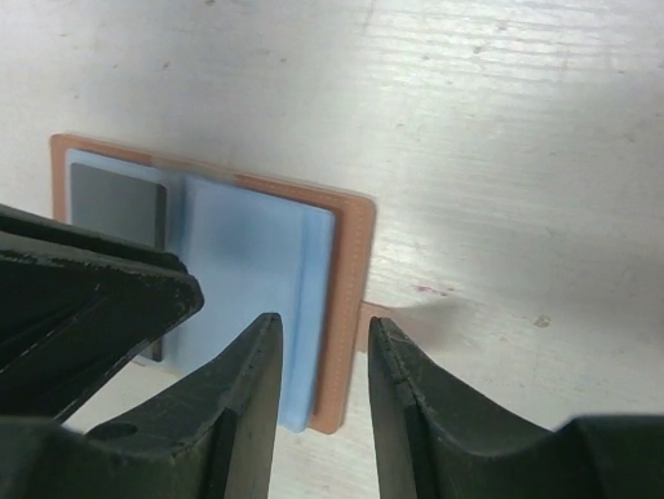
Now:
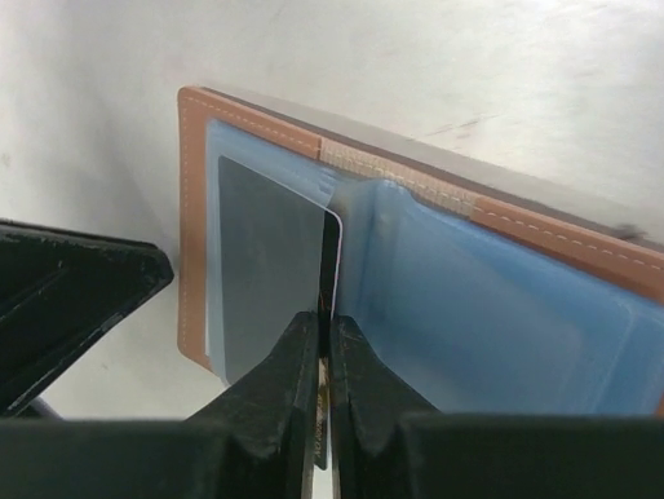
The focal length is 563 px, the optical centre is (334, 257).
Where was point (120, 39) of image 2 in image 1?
[14, 144]
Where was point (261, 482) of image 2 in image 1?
on the gripper
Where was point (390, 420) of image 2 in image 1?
on the gripper
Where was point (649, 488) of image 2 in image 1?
on the gripper
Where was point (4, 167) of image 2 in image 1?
out of view
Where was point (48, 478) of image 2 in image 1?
on the gripper
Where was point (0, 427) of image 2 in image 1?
on the gripper
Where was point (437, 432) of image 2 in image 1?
on the gripper
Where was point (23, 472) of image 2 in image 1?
on the gripper
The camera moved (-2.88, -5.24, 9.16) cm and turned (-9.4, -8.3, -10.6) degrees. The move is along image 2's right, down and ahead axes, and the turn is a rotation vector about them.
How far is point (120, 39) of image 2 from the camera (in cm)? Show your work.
Match in image 1: (14, 144)
Lens distortion: small
With the camera's turn undone = (14, 144) rotated by (9.4, 8.3, 10.6) degrees = (134, 5)
Disparity in y = 5 - 39 = -34 px
Pixels from centre = 5 - 257 = -252 px
Depth = (focal length * move down - pixels from centre * move ahead) / disparity = (563 * (-5.24) - (-252) * 9.16) / (-34) = (-2950.12 - (-2308.32)) / (-34) = -641.8 / (-34) = 18.9 cm
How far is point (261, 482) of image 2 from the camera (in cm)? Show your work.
Match in image 1: it moves with the camera, so can't triangulate
Depth ~ 4.6 cm
